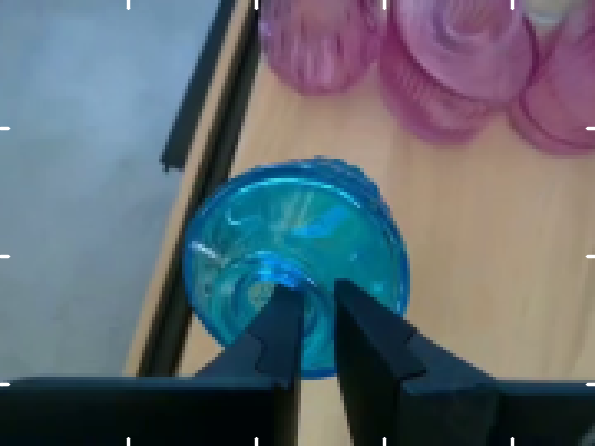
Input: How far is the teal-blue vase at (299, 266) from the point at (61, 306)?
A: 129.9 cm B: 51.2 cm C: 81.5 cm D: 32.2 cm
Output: A: 129.9 cm
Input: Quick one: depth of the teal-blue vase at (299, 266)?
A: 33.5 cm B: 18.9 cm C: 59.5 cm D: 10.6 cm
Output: D: 10.6 cm
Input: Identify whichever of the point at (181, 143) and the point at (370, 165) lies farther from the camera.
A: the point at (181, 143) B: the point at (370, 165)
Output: A: the point at (181, 143)
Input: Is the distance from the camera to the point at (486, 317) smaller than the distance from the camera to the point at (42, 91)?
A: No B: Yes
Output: B: Yes
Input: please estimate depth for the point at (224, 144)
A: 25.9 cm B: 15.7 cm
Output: A: 25.9 cm
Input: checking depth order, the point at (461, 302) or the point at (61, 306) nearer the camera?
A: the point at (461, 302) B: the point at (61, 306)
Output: A: the point at (461, 302)
